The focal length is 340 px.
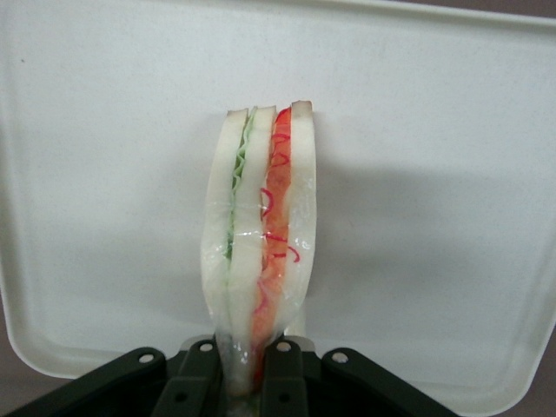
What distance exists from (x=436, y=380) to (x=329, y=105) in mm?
218

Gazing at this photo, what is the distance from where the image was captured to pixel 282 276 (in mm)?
139

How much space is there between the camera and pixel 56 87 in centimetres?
19.9

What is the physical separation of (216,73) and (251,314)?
0.455 ft

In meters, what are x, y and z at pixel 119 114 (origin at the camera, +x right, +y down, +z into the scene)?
(-0.097, -0.060, 0.203)

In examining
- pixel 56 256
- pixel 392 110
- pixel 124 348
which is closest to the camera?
pixel 392 110

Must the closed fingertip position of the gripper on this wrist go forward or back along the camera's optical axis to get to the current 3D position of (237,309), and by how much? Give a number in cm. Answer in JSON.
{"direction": "back", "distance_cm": 3.1}

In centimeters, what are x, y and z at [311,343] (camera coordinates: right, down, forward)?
(1.2, 4.9, 12.6)

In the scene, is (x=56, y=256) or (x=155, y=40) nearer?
(x=155, y=40)

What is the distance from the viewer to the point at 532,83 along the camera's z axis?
19.2 cm

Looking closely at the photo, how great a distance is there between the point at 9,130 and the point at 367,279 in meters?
0.25

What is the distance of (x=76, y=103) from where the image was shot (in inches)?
7.93

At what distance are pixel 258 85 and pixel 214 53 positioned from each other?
3.1 cm

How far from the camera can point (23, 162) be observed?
0.21 metres

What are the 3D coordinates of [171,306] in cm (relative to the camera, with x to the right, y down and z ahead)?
(-7.8, 6.7, 24.1)

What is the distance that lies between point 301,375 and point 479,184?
176 mm

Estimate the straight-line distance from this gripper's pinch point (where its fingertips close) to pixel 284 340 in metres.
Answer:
0.04

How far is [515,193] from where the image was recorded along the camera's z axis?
211 mm

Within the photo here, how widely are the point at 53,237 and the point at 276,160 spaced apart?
17.0 cm

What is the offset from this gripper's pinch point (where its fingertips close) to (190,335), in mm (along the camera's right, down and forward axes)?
(-54, 38, 84)

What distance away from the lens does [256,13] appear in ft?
0.61

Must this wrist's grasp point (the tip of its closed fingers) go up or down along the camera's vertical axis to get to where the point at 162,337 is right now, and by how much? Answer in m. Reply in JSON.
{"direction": "down", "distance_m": 0.040}

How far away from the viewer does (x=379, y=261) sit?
0.23 meters

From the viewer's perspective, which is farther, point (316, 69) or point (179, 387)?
point (316, 69)

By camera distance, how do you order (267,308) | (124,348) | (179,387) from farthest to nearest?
(124,348), (267,308), (179,387)

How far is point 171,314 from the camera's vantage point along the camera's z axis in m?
0.24

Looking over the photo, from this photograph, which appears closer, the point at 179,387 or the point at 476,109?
the point at 179,387
